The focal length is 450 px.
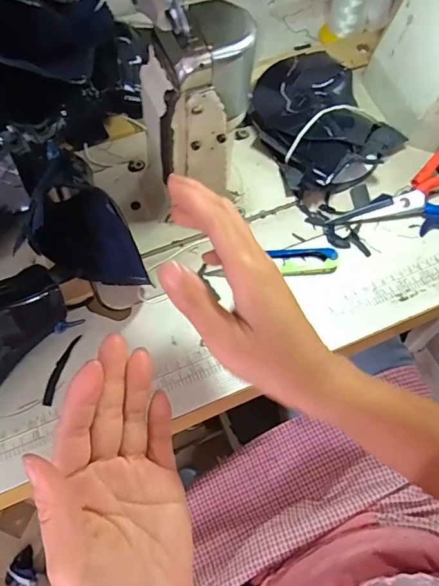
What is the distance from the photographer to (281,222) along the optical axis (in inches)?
17.23

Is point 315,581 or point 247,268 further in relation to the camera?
point 315,581

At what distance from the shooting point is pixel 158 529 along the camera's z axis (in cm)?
25.0

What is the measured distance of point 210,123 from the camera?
324mm

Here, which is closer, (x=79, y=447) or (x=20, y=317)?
(x=79, y=447)

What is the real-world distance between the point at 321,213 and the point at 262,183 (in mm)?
65

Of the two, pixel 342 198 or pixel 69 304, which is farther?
pixel 342 198

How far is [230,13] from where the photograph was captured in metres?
0.290

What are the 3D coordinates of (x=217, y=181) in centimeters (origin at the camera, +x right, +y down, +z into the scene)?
(-0.1, -9.6, 38.8)

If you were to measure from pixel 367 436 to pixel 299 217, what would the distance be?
230 millimetres

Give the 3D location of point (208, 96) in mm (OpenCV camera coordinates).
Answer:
(-7, -130, 300)

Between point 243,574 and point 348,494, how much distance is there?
14.2cm

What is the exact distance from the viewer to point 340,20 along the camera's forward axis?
559 mm

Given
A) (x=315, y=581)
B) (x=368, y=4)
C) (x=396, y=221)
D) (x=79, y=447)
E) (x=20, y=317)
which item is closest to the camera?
(x=79, y=447)

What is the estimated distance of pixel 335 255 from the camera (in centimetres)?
41.2

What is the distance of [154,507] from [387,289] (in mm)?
269

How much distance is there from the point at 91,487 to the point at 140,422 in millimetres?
44

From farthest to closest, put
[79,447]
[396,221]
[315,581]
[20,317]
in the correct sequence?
[396,221] > [315,581] > [20,317] > [79,447]

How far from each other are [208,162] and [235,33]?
0.318 feet

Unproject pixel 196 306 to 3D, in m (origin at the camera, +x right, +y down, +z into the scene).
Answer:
(-0.013, 0.008, 0.254)

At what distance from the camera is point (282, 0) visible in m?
0.640

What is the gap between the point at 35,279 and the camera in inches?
13.73

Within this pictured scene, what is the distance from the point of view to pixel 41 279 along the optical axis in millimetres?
350
